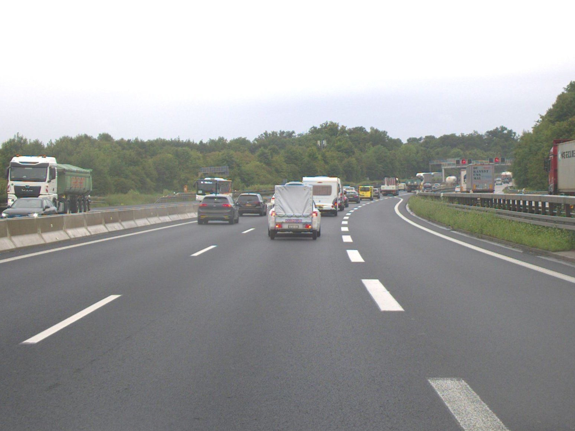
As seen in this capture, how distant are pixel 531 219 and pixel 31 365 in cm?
3089

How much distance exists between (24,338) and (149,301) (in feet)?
15.2

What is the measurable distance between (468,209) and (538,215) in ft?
73.8

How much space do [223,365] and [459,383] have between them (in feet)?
7.26

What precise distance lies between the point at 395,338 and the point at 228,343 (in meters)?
1.82

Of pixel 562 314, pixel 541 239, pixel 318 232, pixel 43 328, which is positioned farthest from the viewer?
pixel 318 232

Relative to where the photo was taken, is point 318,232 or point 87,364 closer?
point 87,364

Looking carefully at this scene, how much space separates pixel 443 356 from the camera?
1204 centimetres

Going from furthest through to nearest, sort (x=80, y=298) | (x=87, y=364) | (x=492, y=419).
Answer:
1. (x=80, y=298)
2. (x=87, y=364)
3. (x=492, y=419)

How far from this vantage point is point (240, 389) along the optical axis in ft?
32.6

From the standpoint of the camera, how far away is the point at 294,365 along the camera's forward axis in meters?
11.5

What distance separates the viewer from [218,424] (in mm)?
8432

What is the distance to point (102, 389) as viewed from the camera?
9.84m

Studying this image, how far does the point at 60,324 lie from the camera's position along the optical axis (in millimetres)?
14915

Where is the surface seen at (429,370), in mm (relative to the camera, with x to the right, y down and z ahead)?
(1247, 1349, 11123)

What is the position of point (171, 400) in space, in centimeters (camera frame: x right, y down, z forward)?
(-86, 136, 942)

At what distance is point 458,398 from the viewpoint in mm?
9491

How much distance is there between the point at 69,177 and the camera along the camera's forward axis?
7607 cm

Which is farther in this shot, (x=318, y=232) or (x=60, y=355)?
(x=318, y=232)

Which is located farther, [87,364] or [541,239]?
[541,239]

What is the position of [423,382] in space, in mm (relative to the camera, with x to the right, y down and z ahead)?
(1097, 1345, 10268)

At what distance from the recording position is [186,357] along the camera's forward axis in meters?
11.8

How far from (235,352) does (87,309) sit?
16.8 ft
